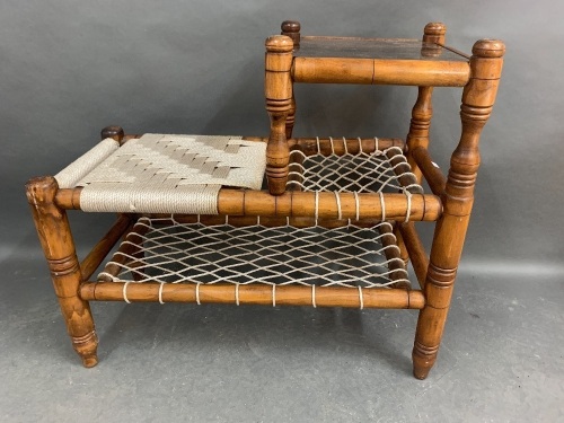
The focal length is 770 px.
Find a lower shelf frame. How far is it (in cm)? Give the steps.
Position in the image: (252, 296)
Opposite edges: (79, 289), (424, 299)
Size in pixels = √((424 − 79)² + (299 − 289)²) = 345 px
True size ≈ 71.7 cm
Distance = focal length × true size ÷ size in pixels = 770 × 71.7 ÷ 345 = 160.0 cm
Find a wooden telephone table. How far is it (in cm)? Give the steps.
Position in the image: (301, 201)
Opposite edges: (47, 258), (477, 147)
Size in pixels = √((477 − 47)² + (258 − 147)²) = 444 px
True size ≈ 94.9 cm
Distance = focal length × true size ÷ size in pixels = 770 × 94.9 ÷ 444 = 164.6 cm
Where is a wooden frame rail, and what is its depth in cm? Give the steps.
Position in the image: (309, 204)
Opposite edges: (55, 197), (441, 208)
Size in pixels = √((441 − 55)² + (208 − 197)²) = 386 px
True size ≈ 76.0 cm
Distance = focal length × true size ÷ size in pixels = 770 × 76.0 ÷ 386 = 151.6 cm
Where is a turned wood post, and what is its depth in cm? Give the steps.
Position in the image: (457, 202)
Opposite edges: (420, 378), (491, 40)
Size in pixels = √((491 − 420)² + (378 − 40)²) = 345 px
True size ≈ 67.3 cm
Distance = focal length × true size ÷ size in pixels = 770 × 67.3 ÷ 345 = 150.2 cm
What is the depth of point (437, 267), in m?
1.565
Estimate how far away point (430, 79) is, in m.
1.412
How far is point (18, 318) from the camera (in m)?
1.899
